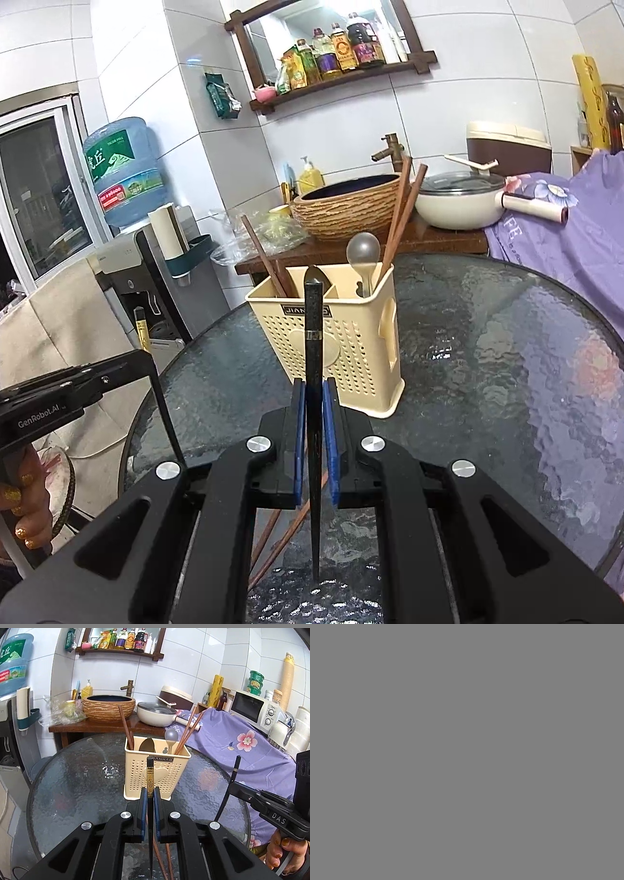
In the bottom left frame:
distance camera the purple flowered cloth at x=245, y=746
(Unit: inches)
I'd estimate 27.7 in.
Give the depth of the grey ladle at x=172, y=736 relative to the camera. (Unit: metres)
Approximately 0.314 m.
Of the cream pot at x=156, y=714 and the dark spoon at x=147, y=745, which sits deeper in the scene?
The cream pot is further away.
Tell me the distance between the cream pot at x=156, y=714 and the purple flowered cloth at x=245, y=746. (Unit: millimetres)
Around 630 mm.
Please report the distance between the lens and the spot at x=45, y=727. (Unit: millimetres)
Depth: 627 mm.
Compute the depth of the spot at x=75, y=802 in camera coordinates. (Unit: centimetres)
About 27.1 cm from the camera.
